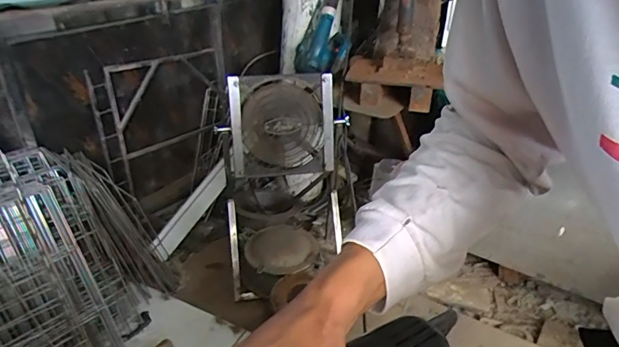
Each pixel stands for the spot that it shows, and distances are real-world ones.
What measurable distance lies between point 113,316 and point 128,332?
5.8 centimetres

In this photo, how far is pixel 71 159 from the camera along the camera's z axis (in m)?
1.163

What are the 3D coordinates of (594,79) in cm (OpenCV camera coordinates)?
(12.7, -4.2, 19.8)

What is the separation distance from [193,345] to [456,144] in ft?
3.342

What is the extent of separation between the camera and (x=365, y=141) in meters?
1.988

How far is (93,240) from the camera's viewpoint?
3.895 ft

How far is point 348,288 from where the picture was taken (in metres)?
0.292

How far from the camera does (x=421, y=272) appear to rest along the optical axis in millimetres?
329

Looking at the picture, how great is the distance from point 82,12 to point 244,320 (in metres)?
0.947

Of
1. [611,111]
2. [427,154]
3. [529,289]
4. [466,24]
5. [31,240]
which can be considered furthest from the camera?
[529,289]

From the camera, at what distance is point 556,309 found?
136.4 cm

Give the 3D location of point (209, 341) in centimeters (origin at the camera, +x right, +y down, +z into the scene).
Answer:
(-26.7, 44.7, 118.0)

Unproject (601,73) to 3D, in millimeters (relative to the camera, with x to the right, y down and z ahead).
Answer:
(128, -44, 195)

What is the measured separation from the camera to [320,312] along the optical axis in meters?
0.278

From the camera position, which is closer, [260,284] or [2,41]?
[2,41]

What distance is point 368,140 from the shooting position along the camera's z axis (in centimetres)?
200.4

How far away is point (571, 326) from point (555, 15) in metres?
1.371

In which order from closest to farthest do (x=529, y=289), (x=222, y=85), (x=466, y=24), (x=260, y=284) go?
(x=466, y=24), (x=260, y=284), (x=529, y=289), (x=222, y=85)

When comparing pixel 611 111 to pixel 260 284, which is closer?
pixel 611 111

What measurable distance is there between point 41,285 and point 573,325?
142.1 cm

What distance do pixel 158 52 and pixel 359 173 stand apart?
1.016 m

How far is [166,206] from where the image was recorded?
162.6 centimetres

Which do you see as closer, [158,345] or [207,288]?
[158,345]
